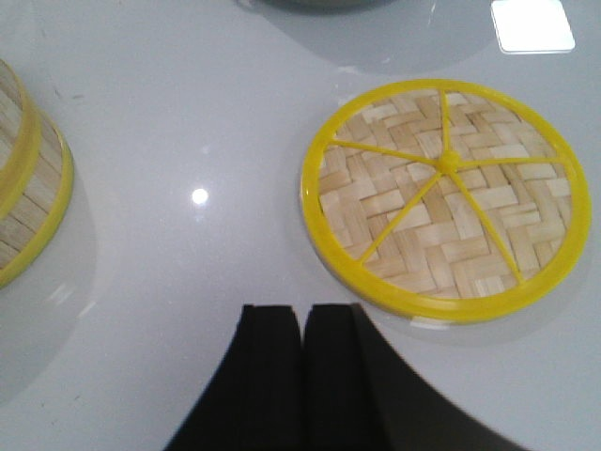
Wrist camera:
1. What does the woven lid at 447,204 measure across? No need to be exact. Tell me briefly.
It measures about 8 inches.
